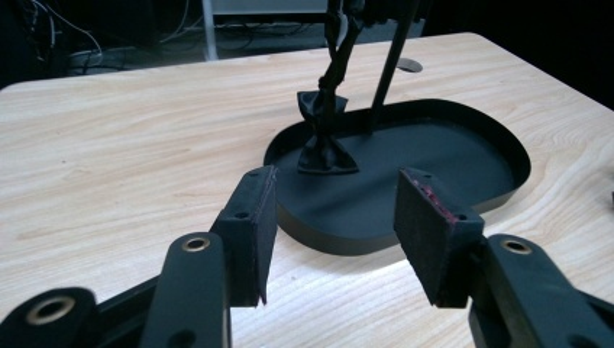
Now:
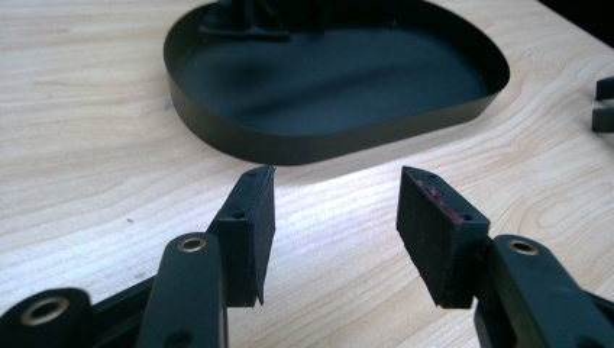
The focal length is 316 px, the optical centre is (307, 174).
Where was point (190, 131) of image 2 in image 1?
[281, 228]
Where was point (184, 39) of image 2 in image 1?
[271, 155]
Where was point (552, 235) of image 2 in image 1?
hidden
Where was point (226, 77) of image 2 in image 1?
[302, 181]
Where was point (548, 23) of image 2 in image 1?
[568, 102]
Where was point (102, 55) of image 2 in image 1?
[213, 168]
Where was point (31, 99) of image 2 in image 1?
[174, 208]
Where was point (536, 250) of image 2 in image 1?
on the gripper
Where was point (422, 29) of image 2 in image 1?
[452, 123]
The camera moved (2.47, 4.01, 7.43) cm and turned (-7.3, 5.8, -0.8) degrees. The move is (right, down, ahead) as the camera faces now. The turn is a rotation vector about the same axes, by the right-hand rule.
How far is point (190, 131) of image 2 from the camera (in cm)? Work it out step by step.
Match in image 1: (281, 228)
Lens distortion: small
With the camera's turn undone = (281, 228) rotated by (7.3, -5.8, 0.8) degrees = (248, 187)
Parallax in x = 248 - 190 = 58 px
Pixels from centre = 248 - 307 = -59 px
Depth = (focal length × move right - pixels from centre × move ahead) / parallax = (316 × 2.47 - (-59) × 7.43) / 58 = (780.52 - (-438.37)) / 58 = 1218.89 / 58 = 21.0 cm
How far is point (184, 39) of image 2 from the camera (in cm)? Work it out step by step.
Match in image 1: (271, 155)
Lens distortion: small
With the camera's turn undone = (271, 155) rotated by (7.3, -5.8, 0.8) degrees = (238, 113)
Parallax in y = 113 - 39 = 74 px
Pixels from centre = 113 - 174 = -61 px
Depth = (focal length × move down - pixels from centre × move ahead) / parallax = (316 × 4.01 - (-61) × 7.43) / 74 = (1267.16 - (-453.23)) / 74 = 1720.39 / 74 = 23.2 cm
